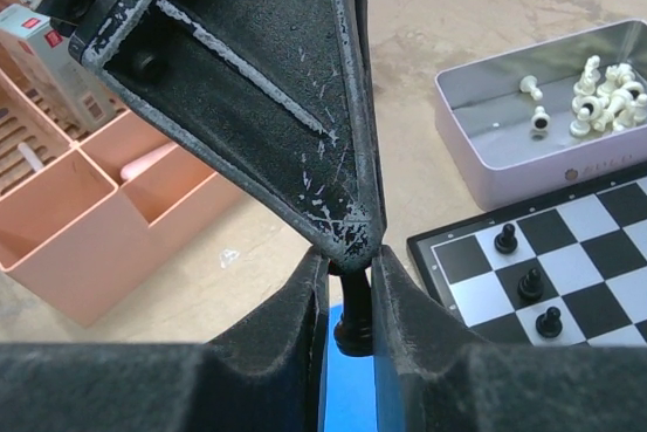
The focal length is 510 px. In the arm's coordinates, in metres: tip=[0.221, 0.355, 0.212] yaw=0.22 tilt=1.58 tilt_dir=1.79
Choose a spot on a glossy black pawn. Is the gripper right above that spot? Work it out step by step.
Glossy black pawn: pixel (506, 242)
Spot straight below the gripper: (350, 255)
Offset right in the image ≈ 0.080 m
Offset up in the image ≈ 0.116 m
Image right, in the arm's axes = (cos(yaw), sin(yaw)) = (cos(0.22), sin(0.22)) = (0.976, 0.218)
Image up, in the arm's axes = (-sin(yaw), cos(yaw)) = (-0.218, 0.976)
Move = offset right × image right + offset up × image up = 0.080 × (0.976, 0.218) + 0.116 × (-0.218, 0.976) = (0.053, 0.131) m
Goal = tip + move = (0.221, 0.355) + (0.053, 0.131) = (0.274, 0.486) m
Distance to move = √(0.053² + 0.131²) = 0.141 m
Lined up (within 0.02 m)? 0.141 ≥ 0.02, so no
